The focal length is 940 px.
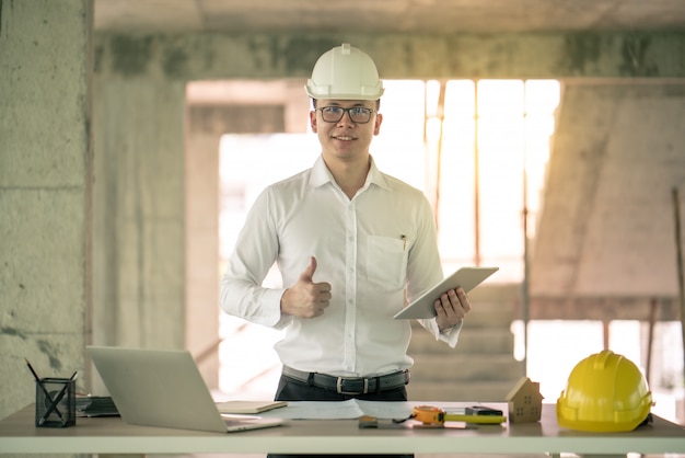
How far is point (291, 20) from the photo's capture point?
7742mm

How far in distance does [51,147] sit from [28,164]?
140 mm

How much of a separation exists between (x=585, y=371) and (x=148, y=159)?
21.0 ft

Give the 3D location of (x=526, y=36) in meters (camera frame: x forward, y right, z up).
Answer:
(8.07, 1.59, 1.66)

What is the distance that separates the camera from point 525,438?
2.21 metres

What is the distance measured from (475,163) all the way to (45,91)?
5.15 meters

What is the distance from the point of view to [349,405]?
262 cm

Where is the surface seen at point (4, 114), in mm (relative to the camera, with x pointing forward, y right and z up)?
(4586, -1655, 561)

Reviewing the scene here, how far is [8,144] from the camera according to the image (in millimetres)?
4594

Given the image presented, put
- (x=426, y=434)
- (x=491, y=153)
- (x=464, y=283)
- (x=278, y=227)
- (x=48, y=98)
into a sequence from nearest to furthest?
(x=426, y=434)
(x=464, y=283)
(x=278, y=227)
(x=48, y=98)
(x=491, y=153)

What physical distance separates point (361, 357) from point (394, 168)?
1001 centimetres

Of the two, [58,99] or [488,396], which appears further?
[488,396]

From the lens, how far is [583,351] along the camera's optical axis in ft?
58.3

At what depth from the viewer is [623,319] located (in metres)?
12.0

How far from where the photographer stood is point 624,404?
2.29m

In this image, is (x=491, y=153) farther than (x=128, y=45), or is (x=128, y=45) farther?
(x=491, y=153)

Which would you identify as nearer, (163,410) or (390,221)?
(163,410)

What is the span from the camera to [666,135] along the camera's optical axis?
9891 mm

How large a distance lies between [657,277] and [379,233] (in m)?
9.41

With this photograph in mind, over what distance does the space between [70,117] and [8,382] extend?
4.40 feet

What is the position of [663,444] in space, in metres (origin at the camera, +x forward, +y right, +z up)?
(2.22, 0.76, -0.51)

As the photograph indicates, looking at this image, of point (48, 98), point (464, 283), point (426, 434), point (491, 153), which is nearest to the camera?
point (426, 434)

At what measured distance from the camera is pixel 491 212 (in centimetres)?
1287
